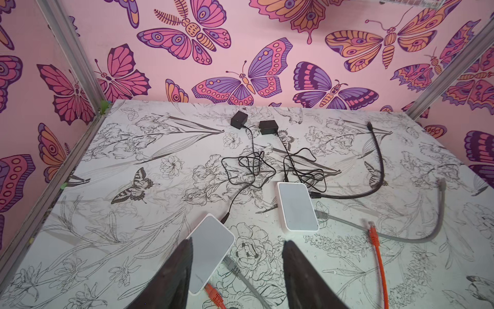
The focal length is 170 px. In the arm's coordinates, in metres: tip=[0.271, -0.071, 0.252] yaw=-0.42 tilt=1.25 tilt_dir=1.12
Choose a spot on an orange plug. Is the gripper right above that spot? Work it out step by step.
Orange plug: at (215, 296)
Where the gripper would land: (217, 305)
Error right in the picture ≈ -0.005 m
Error up in the picture ≈ 0.009 m
Picture right, in the arm's axes = (cos(yaw), sin(yaw)) = (cos(-0.42), sin(-0.42)) = (0.913, -0.408)
Picture up, in the arm's axes = (-sin(yaw), cos(yaw)) = (0.408, 0.913)
Move = error right × picture right + error up × picture up = -0.005 × (0.913, -0.408) + 0.009 × (0.408, 0.913) = (-0.001, 0.010) m
New position = tip + move = (0.271, -0.071) + (-0.001, 0.010) = (0.270, -0.061) m
Length of the move = √((-0.001)² + 0.010²) = 0.010 m
Lined up (within 0.02 m)? 0.010 < 0.02, so yes
